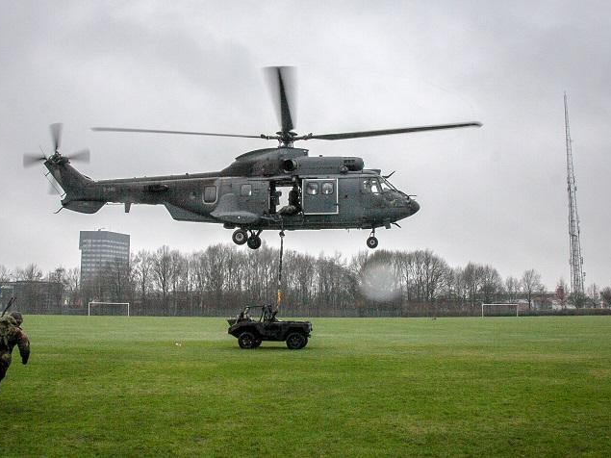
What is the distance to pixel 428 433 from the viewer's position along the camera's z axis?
43.5ft

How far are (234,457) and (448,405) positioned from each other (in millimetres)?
6763

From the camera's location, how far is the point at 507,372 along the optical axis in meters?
22.3

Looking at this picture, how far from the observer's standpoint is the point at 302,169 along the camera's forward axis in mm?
22477

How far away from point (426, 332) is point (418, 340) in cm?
1042

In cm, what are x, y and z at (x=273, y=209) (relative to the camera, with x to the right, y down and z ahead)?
(-111, -69, 2262)

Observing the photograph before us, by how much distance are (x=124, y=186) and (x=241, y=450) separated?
14403 millimetres

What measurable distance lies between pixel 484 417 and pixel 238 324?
16874 millimetres

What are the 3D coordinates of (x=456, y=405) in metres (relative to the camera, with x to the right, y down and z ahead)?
(3.70, 4.33, 16.12)

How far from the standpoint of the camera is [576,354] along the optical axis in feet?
95.4

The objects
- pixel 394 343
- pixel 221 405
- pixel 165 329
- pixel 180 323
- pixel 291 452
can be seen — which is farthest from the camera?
pixel 180 323

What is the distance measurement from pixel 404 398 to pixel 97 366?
37.9 ft

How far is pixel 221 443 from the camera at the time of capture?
12244mm

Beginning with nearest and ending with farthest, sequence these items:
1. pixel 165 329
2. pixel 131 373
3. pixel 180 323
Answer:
pixel 131 373 < pixel 165 329 < pixel 180 323

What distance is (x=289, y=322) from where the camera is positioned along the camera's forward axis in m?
30.0

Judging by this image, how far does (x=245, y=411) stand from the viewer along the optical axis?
15.1 meters

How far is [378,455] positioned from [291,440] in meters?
1.81

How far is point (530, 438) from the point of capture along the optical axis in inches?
512

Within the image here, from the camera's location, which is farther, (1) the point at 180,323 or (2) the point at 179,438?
(1) the point at 180,323

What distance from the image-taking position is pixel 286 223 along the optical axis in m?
22.8

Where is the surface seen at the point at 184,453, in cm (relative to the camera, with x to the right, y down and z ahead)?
(-215, 399, 1150)

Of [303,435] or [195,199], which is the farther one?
[195,199]

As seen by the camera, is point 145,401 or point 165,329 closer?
point 145,401
